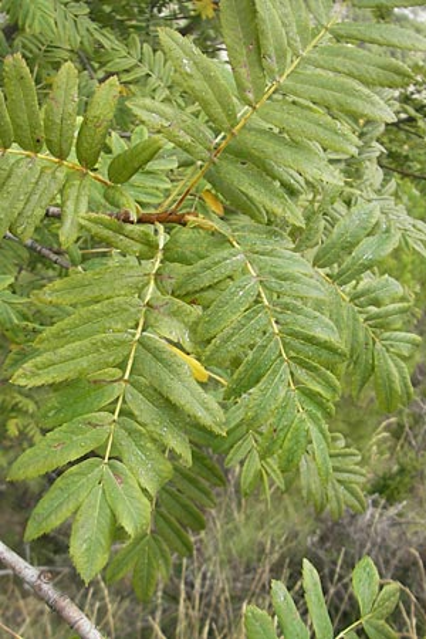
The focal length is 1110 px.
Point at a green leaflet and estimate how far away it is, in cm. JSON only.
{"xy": [74, 359], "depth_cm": 42.3}
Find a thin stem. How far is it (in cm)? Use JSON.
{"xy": [138, 335], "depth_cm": 43.6}
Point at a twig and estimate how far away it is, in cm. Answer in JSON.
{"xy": [141, 217], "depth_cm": 48.8}
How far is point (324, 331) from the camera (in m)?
0.44
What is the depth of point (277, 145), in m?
0.46
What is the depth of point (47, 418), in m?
0.43
